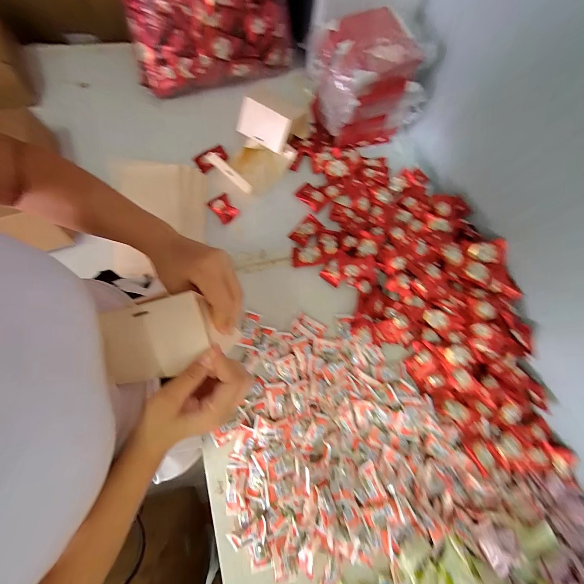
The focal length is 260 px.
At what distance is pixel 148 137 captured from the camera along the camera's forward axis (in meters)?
0.740

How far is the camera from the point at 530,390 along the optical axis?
532mm

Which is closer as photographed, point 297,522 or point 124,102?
point 297,522

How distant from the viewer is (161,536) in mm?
785

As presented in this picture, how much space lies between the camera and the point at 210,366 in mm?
237

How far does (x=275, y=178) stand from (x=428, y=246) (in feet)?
1.306

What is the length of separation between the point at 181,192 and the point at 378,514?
78.8 centimetres

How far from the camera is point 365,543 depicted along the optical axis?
0.466 m

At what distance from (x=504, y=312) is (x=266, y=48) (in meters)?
0.820

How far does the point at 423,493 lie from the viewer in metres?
0.484

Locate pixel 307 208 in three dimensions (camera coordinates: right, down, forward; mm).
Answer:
(39, -207, 647)

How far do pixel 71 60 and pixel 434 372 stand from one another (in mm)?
1158

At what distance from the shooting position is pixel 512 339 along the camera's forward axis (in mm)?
559

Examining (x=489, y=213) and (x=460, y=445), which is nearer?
(x=460, y=445)

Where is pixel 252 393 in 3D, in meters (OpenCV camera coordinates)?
(-0.076, 0.198, 0.507)

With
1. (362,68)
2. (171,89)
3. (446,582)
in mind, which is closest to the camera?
(446,582)

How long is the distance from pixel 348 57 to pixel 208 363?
66.7 cm

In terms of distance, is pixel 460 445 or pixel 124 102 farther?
pixel 124 102

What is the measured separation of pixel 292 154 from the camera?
0.626m

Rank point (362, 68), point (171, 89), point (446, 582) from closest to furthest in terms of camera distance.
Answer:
point (446, 582) → point (362, 68) → point (171, 89)

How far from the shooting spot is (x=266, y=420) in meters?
0.491

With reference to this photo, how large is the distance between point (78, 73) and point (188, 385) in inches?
35.22

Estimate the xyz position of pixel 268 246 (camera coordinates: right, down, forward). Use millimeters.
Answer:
(-56, -108, 614)
